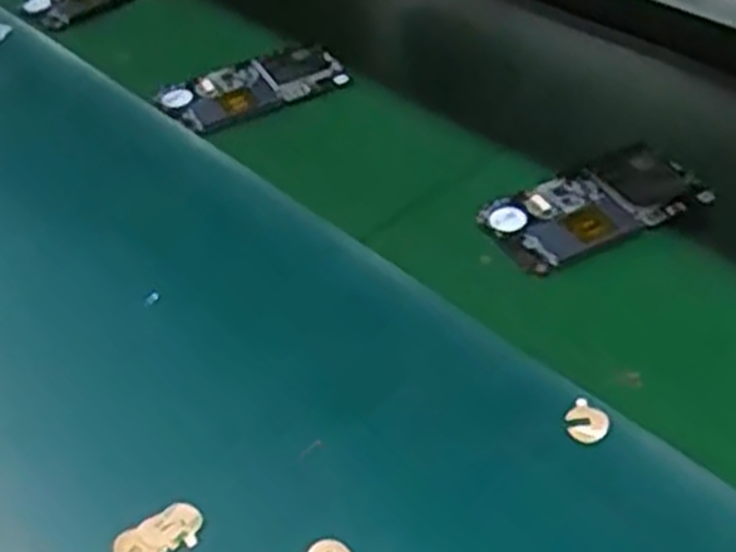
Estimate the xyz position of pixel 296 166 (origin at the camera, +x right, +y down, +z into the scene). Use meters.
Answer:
(-0.043, -0.066, 0.586)

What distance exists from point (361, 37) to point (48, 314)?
17.72 inches

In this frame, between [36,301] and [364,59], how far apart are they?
1.468ft

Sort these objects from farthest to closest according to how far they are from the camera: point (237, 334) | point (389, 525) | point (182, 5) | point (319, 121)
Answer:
point (182, 5), point (319, 121), point (237, 334), point (389, 525)

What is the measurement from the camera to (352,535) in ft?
1.305

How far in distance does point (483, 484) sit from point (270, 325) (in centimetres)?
15.4

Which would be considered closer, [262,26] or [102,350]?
[102,350]

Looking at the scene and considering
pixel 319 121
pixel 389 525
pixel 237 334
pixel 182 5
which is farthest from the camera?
pixel 182 5

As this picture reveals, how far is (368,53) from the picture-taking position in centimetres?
88.8

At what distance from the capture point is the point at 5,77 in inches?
27.30

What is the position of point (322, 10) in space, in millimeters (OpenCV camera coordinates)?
(-40, -236, 868)

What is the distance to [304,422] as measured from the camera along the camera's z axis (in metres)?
0.453

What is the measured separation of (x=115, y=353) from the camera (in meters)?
0.510

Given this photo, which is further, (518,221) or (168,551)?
(518,221)

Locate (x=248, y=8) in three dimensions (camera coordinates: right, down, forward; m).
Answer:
(-0.104, -0.233, 0.850)

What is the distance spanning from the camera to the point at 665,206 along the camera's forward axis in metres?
0.538

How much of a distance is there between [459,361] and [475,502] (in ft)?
0.230

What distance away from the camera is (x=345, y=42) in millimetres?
883

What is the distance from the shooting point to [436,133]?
610 mm

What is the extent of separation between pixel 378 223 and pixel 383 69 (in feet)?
1.236

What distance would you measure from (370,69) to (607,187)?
0.396 meters

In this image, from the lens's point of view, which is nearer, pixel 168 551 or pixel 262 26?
pixel 168 551

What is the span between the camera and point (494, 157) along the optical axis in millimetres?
585
